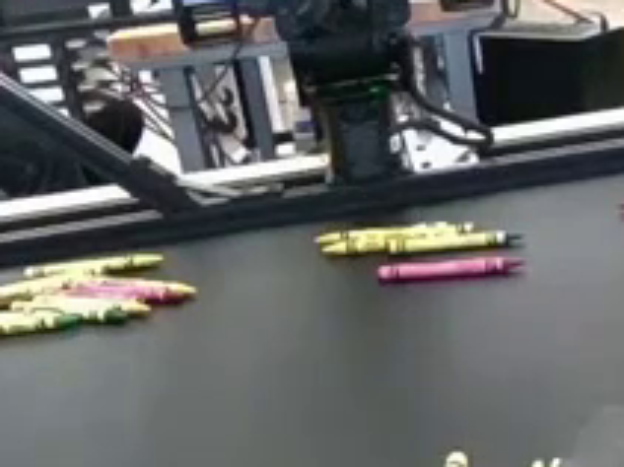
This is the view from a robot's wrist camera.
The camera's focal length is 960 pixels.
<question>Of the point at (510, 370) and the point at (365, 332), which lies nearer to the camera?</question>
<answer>the point at (510, 370)</answer>
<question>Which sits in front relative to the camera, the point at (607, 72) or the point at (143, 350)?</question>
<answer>the point at (143, 350)</answer>
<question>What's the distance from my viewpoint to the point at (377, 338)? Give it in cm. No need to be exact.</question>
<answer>about 54 cm</answer>
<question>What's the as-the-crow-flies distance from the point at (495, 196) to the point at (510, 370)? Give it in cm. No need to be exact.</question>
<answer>about 28 cm</answer>
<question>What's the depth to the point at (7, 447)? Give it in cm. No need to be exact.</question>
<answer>about 51 cm</answer>
